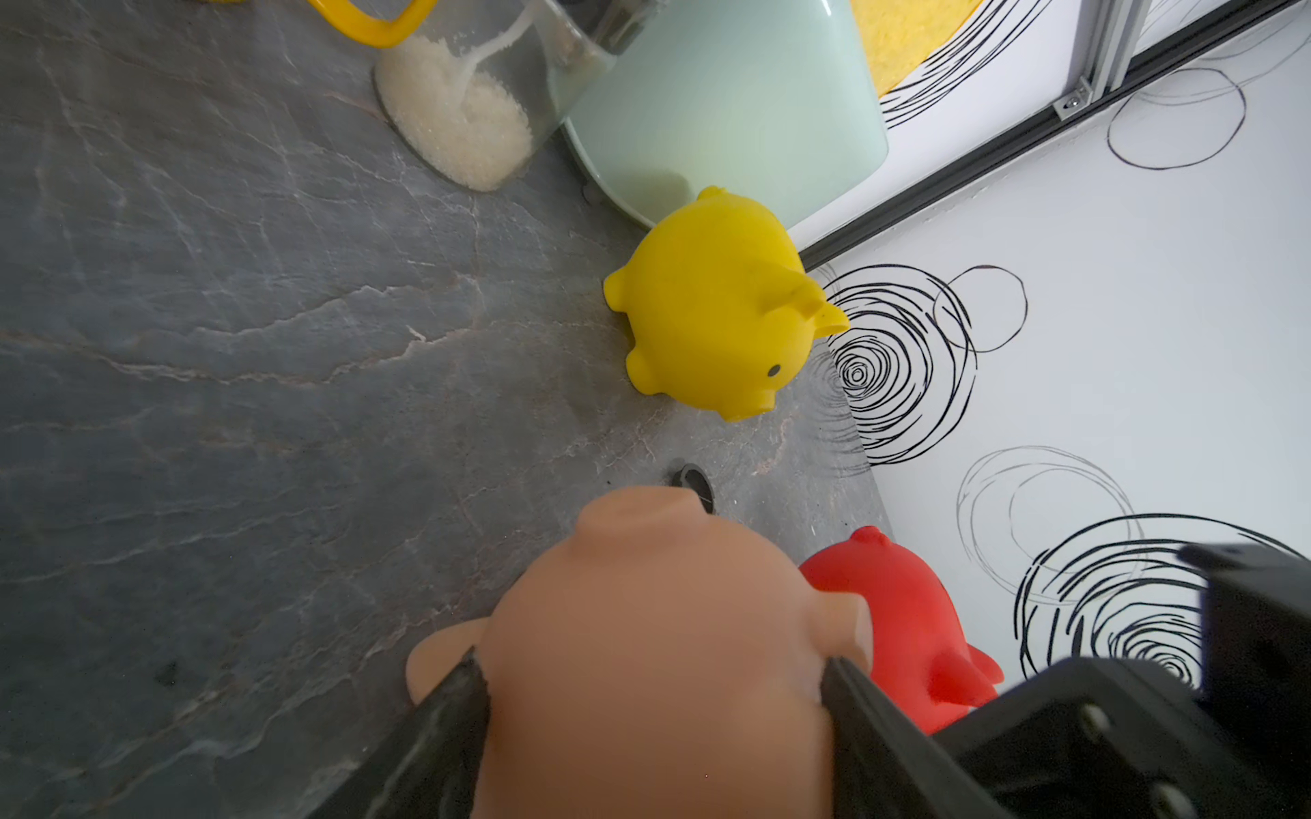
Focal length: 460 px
(1) I'm wondering whether the yellow piggy bank at column 709, row 310 is less wide than 5.5 cm.
Solution: No
(2) What depth does the camera see the red piggy bank at column 899, row 617 at?
Solution: 25.9 cm
(3) I'd like to know the distance between the red piggy bank at column 899, row 617 and the yellow piggy bank at column 709, row 310.
Solution: 19.4 cm
